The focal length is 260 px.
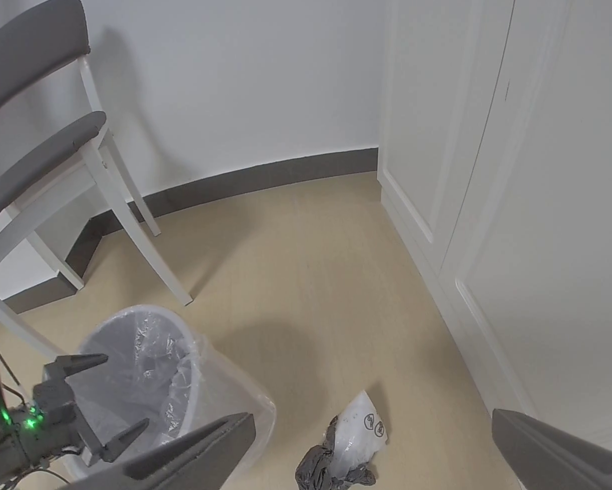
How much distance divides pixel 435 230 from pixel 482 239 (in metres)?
0.141

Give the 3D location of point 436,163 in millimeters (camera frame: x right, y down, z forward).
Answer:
(212, -144, 396)

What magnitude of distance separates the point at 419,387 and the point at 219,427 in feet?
1.448

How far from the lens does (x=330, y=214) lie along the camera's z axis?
79.4cm

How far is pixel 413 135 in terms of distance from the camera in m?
0.462

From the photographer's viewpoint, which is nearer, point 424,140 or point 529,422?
point 529,422

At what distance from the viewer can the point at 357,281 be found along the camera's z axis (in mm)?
595

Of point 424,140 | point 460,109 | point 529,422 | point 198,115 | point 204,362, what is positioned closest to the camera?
point 529,422

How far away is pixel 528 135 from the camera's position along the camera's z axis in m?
0.193

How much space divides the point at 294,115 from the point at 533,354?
85.4 cm

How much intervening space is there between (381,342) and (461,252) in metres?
0.239

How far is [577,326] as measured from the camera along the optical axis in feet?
0.486

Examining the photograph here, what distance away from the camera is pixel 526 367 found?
0.718 feet

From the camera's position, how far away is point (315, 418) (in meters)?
0.391

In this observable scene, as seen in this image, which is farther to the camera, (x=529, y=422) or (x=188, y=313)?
(x=188, y=313)

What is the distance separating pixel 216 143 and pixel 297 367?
720mm

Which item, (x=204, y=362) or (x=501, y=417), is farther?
(x=204, y=362)

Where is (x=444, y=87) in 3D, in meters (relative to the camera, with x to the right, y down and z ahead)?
(0.191, -0.245, 0.326)

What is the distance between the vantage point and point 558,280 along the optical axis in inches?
6.83

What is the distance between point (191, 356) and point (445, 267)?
41.6cm

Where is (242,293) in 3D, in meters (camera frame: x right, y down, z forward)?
(-0.157, 0.113, 0.624)

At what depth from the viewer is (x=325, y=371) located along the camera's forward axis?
452mm

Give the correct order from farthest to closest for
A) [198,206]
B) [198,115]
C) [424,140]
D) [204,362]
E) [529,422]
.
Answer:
[198,206], [198,115], [424,140], [204,362], [529,422]
